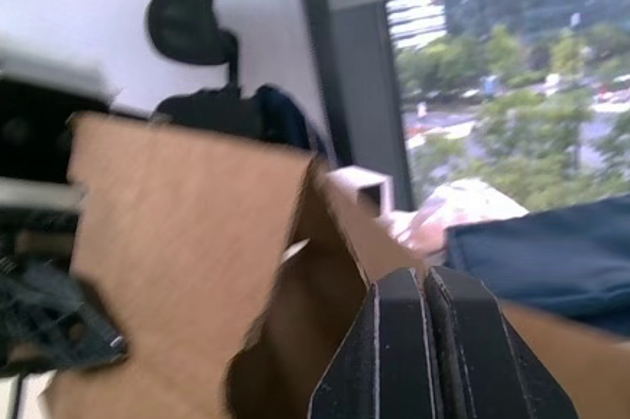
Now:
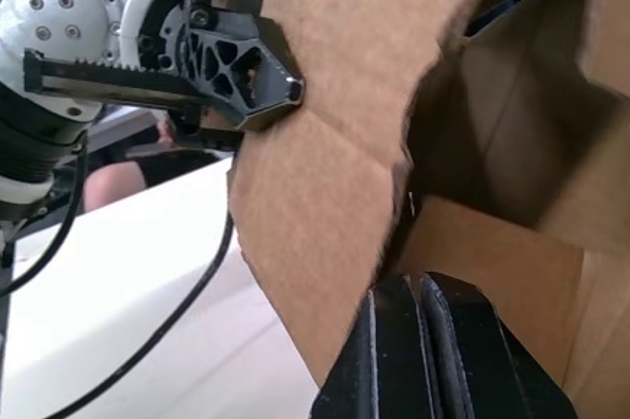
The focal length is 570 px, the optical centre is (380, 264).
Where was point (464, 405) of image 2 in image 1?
on the gripper
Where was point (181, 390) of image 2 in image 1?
out of view
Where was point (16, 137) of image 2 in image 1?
out of view
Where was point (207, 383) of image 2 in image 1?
out of view
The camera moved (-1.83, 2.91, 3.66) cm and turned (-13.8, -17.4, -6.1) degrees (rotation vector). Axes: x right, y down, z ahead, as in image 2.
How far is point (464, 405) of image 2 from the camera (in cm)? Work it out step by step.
In image 1: it moves with the camera, so can't triangulate
Estimated depth ≈ 6.4 cm
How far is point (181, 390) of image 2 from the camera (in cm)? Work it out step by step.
In image 1: out of view, so can't triangulate
Estimated depth ≈ 33.7 cm
